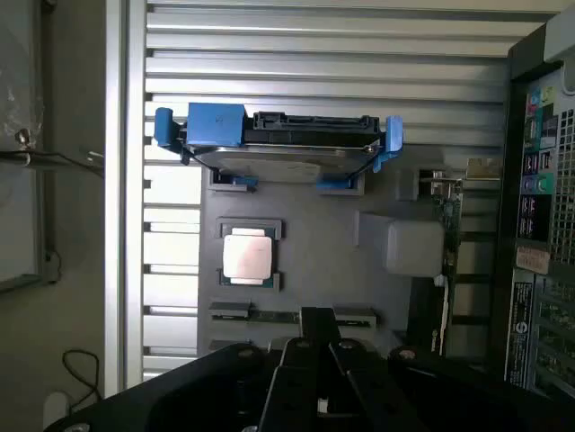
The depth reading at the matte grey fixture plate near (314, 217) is 32 cm.
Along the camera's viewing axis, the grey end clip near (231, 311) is 30 cm out.
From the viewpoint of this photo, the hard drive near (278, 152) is 17 cm away.
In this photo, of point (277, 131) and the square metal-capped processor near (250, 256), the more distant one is the square metal-capped processor near (250, 256).
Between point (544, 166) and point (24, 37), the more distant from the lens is point (24, 37).
